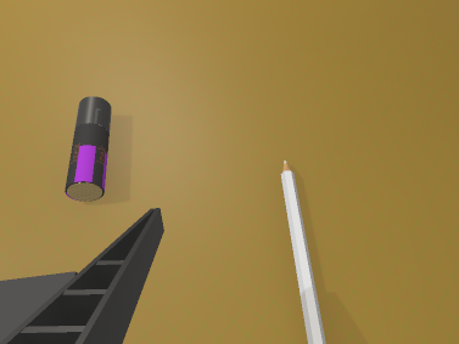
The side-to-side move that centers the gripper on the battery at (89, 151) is 11.5 centimetres left.
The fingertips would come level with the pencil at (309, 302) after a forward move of 1.3 centimetres.
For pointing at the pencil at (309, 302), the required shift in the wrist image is down.
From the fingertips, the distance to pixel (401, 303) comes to 7.8 centimetres.
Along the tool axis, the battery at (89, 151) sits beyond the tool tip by 7.8 centimetres.
